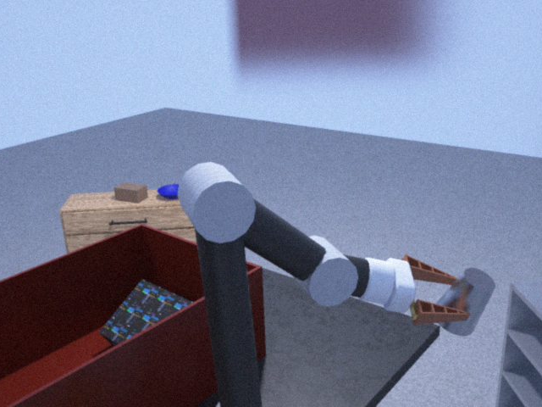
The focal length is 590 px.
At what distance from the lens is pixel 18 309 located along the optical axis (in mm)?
1253

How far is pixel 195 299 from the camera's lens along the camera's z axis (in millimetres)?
1416

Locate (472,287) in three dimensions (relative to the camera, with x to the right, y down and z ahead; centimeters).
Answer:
(32.3, 13.4, 96.5)

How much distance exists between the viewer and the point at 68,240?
8.366ft

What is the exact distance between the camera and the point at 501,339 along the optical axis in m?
2.47

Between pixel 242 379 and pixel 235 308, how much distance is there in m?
0.12

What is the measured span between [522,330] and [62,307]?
45.91 inches

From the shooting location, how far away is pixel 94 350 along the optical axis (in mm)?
1345

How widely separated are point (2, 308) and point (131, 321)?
27.2 centimetres

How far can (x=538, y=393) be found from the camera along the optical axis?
154.4cm

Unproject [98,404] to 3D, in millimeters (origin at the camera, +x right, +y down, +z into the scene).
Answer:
(-285, 332, 969)

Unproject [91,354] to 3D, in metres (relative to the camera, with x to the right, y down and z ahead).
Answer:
(-0.408, 0.343, 1.333)

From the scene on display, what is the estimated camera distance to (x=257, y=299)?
1.25 metres

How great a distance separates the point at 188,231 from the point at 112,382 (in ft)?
5.28

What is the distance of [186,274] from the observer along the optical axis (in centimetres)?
140.8

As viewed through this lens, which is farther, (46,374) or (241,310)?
(46,374)

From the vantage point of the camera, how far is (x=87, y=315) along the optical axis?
1.40 m

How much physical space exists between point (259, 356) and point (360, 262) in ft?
1.47

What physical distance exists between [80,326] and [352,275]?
757 mm
